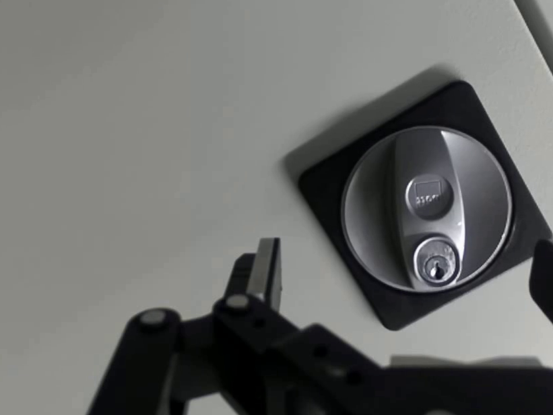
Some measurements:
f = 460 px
Question: distance camera the surface at column 263, row 277
Report lengths in meters.
Answer: 0.131 m

Question: Quick one: depth of the surface at column 103, row 139 (meters)?
Answer: 0.211 m

Question: Camera-to-surface at column 187, row 1 range (meters)?
Answer: 0.196 m

Question: i need the depth for the surface at column 116, row 77
Report lengths in meters.
Answer: 0.205 m

Question: I'd like to know which is nearer the camera: the surface at column 205, row 364 or the surface at column 331, row 170.
Answer: the surface at column 205, row 364

Question: Please compute the straight-line distance between the surface at column 331, row 170 and the surface at column 103, row 139. Report lengths in meters.
Answer: 0.102 m

Question: What's the depth of the surface at column 144, row 267 in this frame (meters)?
Answer: 0.221 m

